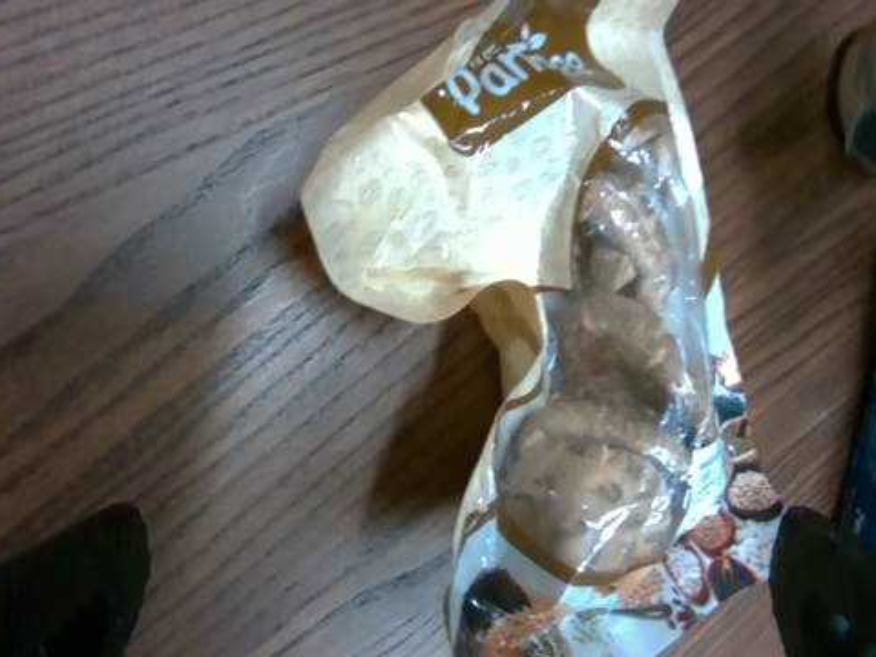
Q: Give the two-axis move, ignoring depth, that centers the gripper on the packet at (504, 190).
Options: 0.01 meters right; 0.04 meters down | 0.01 meters right; 0.04 meters up
A: 0.01 meters right; 0.04 meters up
Q: With 0.19 meters more along my pointing direction, would I still be short of the packet at (504, 190)?
Options: No | Yes
A: No
